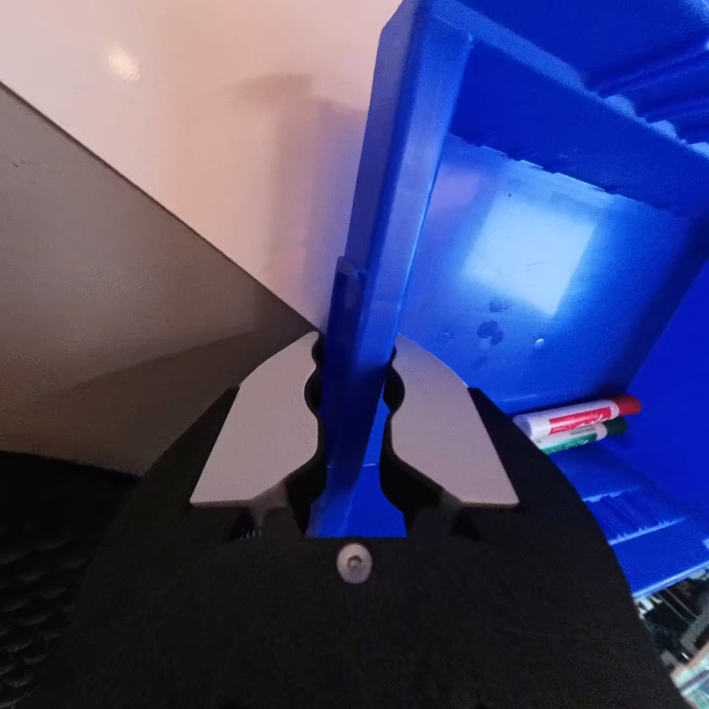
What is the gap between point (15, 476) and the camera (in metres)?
0.123

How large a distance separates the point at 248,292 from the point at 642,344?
313mm

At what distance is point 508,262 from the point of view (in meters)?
0.168

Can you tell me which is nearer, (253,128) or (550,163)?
(253,128)

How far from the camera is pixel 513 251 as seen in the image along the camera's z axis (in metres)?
0.166

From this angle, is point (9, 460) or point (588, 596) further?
point (9, 460)

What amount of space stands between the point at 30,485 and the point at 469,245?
0.743 ft

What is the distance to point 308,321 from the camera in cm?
14.5

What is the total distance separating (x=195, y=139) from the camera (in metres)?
0.104

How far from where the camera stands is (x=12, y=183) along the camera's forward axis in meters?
0.094

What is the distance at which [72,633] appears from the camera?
0.045 meters

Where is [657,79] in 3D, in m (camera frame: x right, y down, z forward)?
(0.082, -0.074, 0.081)

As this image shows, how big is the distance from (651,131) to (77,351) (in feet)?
0.766

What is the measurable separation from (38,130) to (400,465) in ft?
0.477

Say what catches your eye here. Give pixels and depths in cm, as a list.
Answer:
- green marker (575, 437): 24.2 cm
- whiteboard (192, 96): 9.8 cm
- blue bin (387, 192): 8.5 cm
- grey table (96, 287): 11.3 cm

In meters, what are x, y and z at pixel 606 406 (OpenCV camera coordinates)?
(0.211, 0.043, 0.248)

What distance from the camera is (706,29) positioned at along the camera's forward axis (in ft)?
0.220

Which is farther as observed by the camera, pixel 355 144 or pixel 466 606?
pixel 355 144
